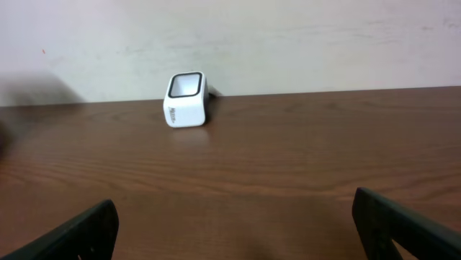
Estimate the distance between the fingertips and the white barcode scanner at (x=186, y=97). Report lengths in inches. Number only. 16.6
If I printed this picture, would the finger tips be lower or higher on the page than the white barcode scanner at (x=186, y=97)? lower
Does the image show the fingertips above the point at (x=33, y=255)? yes
